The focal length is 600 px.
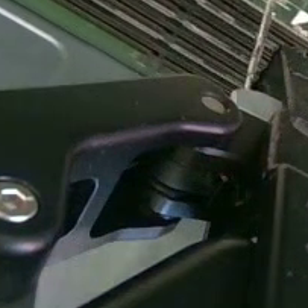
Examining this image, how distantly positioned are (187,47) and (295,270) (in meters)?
0.16

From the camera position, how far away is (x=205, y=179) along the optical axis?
0.11m

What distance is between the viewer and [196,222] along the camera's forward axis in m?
0.12

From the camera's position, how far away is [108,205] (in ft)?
0.35

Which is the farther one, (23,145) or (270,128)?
(270,128)

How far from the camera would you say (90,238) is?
0.10 meters

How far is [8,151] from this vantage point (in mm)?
80

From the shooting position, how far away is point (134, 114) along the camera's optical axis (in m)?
0.10

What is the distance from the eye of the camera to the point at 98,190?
97mm

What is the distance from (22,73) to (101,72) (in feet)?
0.11

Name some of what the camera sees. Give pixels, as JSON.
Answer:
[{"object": "thin wire locking lever", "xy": [266, 23]}]

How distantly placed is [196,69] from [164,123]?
133mm

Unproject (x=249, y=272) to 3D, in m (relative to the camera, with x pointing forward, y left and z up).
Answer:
(0.081, -0.013, -0.016)

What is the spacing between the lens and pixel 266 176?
0.10m

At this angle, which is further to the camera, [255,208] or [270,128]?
[270,128]

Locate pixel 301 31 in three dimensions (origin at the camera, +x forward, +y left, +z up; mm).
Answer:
(215, -54, 45)
